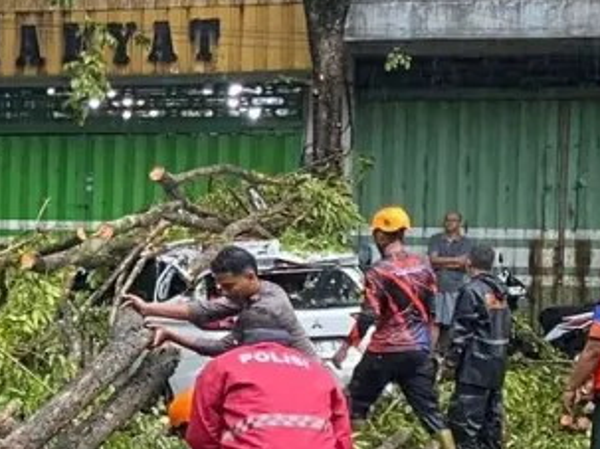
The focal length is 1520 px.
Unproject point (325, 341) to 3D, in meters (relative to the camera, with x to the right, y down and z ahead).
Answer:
(0.20, 0.91, 11.85)

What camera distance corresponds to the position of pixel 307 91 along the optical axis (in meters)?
18.6

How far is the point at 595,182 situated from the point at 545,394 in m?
5.46

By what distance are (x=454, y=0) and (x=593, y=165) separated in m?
2.62

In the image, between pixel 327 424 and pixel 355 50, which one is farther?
pixel 355 50

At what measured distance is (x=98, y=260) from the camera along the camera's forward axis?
1090cm

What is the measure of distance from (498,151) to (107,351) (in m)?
10.9

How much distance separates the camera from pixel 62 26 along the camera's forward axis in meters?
18.6

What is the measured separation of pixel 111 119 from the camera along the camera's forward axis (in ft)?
63.4

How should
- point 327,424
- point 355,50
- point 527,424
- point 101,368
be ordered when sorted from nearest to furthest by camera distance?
point 327,424 → point 101,368 → point 527,424 → point 355,50

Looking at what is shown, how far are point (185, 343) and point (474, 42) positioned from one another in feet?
36.4

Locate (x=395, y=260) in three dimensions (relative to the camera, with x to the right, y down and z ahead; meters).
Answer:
(0.64, 0.24, 10.44)

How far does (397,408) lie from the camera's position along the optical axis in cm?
1190

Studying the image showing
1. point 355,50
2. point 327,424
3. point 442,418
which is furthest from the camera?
point 355,50

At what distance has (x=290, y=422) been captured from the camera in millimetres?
5490

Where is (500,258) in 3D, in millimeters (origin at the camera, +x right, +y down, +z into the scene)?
(2297, 400, 18041)

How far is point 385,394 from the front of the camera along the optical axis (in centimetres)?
1229

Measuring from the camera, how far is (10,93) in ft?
64.1

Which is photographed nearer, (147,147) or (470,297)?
(470,297)

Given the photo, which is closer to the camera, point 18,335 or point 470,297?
point 18,335

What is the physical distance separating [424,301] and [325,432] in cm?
501

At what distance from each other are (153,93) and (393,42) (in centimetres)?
327

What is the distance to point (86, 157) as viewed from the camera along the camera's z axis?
766 inches
